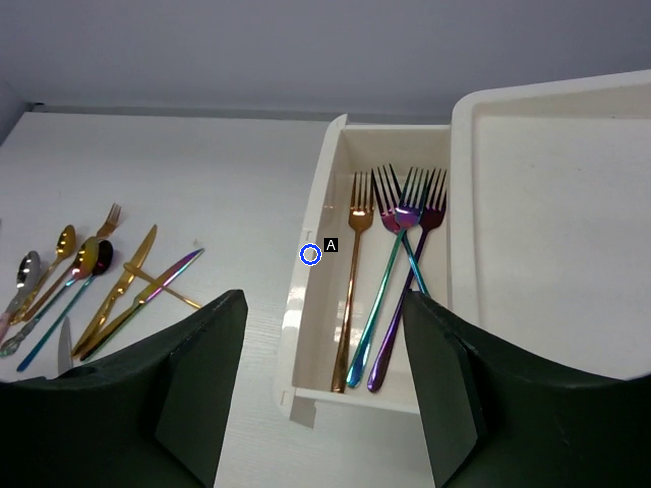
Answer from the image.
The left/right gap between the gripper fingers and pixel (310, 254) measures 1.0 centimeters to the left.
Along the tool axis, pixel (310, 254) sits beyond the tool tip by 11.5 centimeters.
